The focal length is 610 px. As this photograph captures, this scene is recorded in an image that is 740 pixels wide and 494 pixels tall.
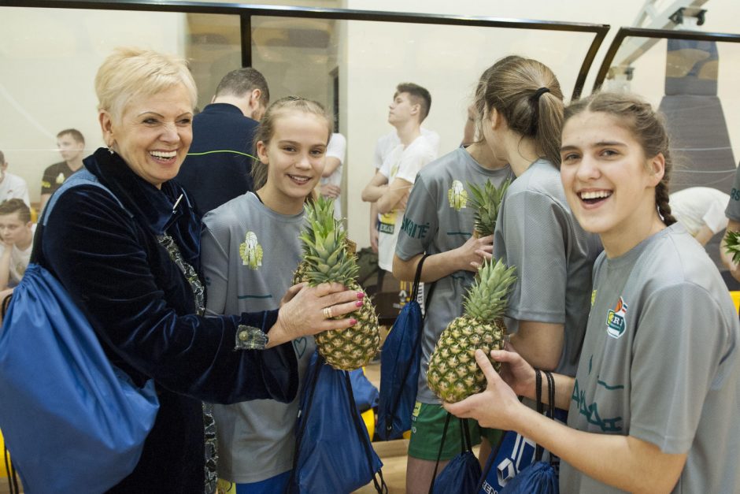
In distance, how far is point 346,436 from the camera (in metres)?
2.12

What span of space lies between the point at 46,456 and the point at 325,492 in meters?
0.90

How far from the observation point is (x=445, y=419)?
8.23ft

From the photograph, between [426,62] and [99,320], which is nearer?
[99,320]

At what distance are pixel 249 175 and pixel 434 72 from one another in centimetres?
183

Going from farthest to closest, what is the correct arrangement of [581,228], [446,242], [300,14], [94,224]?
[300,14]
[446,242]
[581,228]
[94,224]

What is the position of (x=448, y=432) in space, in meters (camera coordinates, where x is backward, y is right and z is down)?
(-2.51, 0.32, 0.76)

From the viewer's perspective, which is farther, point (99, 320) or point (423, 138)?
point (423, 138)

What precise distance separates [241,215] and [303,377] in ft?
2.00

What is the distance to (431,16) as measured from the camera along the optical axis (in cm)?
388

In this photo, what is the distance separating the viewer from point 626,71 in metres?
4.50

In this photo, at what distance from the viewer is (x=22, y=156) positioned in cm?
367

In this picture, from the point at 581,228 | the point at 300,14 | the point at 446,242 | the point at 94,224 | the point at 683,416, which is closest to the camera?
the point at 683,416

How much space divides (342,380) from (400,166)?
243 centimetres

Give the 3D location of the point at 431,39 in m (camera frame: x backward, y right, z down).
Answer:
(-4.07, 0.41, -1.38)

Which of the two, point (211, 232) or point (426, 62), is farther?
point (426, 62)

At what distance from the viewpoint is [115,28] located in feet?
12.1

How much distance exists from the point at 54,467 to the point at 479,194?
1.61 metres

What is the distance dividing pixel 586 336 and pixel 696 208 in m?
3.81

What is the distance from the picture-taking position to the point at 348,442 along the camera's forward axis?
83.4 inches

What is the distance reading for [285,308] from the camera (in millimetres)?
1803

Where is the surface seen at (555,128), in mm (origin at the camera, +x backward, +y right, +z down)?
(-1942, 590, -378)

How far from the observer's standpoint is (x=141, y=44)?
12.5ft
